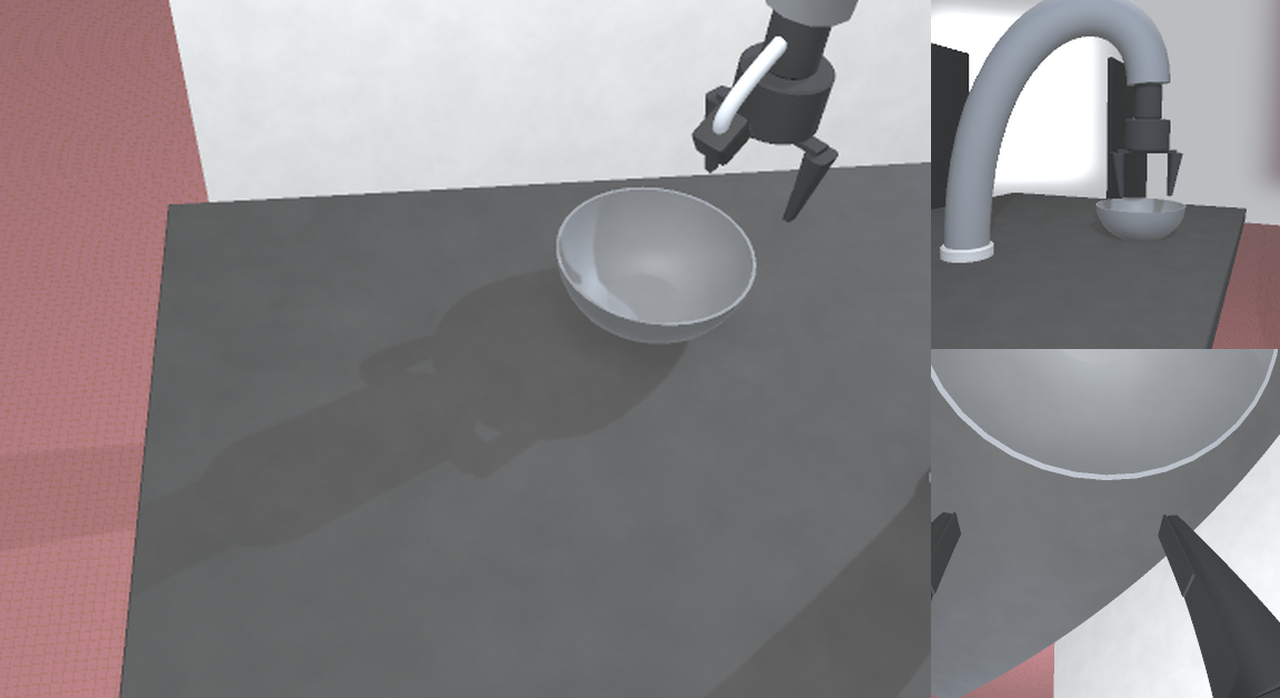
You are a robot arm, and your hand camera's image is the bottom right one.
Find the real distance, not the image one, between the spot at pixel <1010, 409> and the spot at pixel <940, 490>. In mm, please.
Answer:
113mm
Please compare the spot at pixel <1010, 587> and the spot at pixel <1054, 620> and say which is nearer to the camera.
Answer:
the spot at pixel <1010, 587>
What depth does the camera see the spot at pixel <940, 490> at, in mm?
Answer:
201mm
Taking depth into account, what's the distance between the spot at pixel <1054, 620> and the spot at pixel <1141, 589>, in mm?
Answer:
462mm
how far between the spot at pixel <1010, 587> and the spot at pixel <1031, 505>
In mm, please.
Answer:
107mm
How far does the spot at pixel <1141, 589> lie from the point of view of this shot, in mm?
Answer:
746mm
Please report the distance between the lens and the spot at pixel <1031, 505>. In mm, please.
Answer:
221mm
